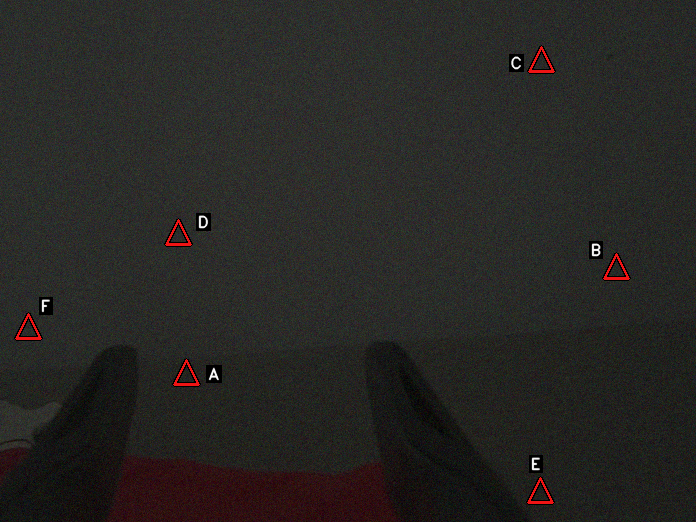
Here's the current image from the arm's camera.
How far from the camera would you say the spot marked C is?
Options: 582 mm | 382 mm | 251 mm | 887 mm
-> 582 mm
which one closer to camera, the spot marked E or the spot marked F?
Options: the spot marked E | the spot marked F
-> the spot marked E
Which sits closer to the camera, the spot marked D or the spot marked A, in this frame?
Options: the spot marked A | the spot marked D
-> the spot marked A
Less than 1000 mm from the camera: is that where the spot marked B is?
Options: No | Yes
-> Yes
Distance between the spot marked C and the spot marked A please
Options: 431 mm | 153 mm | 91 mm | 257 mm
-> 431 mm
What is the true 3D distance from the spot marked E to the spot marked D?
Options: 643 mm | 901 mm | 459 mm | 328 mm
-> 459 mm
